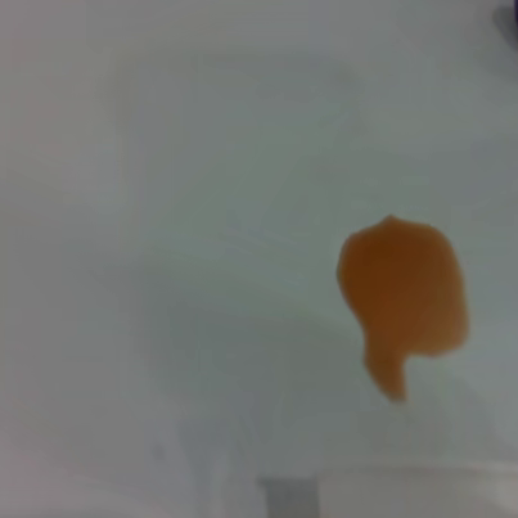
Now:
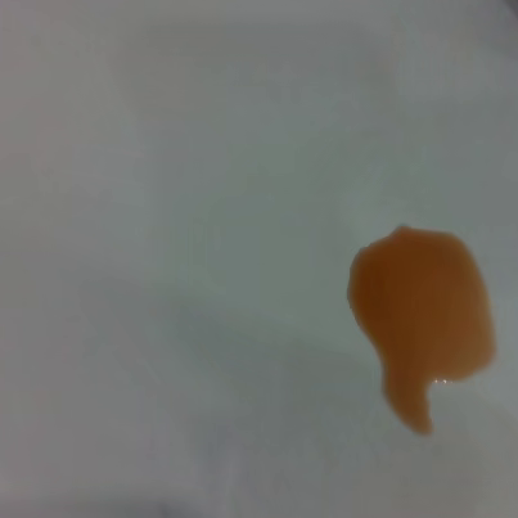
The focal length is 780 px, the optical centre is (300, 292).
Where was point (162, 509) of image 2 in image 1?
[154, 450]
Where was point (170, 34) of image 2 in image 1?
[187, 28]
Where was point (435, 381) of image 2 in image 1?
[412, 356]
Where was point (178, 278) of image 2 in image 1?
[181, 245]
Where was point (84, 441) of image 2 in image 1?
[86, 384]
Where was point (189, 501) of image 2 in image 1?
[180, 445]
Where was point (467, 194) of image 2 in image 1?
[451, 193]
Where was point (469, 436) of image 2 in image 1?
[440, 407]
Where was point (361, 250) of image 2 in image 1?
[352, 234]
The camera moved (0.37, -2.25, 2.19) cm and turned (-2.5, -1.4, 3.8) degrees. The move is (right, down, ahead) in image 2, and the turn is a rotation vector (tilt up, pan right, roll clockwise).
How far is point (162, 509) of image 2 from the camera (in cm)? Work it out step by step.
In image 1: (154, 450)
Lens distortion: small
With the camera's turn undone = (154, 450) rotated by (2.5, 1.4, -3.8) degrees = (184, 423)
Disparity in y = 423 - 509 = -86 px
Pixels from centre = 423 - 292 = 131 px
Depth = (focal length × move down - pixels from centre × move ahead) / disparity = (780 × (-2.25) - 131 × 2.19) / (-86) = (-1755 - 286.89) / (-86) = -2041.89 / (-86) = 23.7 cm
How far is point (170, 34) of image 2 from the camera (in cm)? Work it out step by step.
In image 1: (187, 28)
Lens distortion: small
With the camera's turn undone = (187, 28) rotated by (2.5, 1.4, -3.8) degrees = (186, -2)
Disparity in y = -2 - 34 = -36 px
Pixels from centre = -2 - 292 = -294 px
Depth = (focal length × move down - pixels from centre × move ahead) / disparity = (780 × (-2.25) - (-294) × 2.19) / (-36) = (-1755 - (-643.86)) / (-36) = -1111.14 / (-36) = 30.9 cm
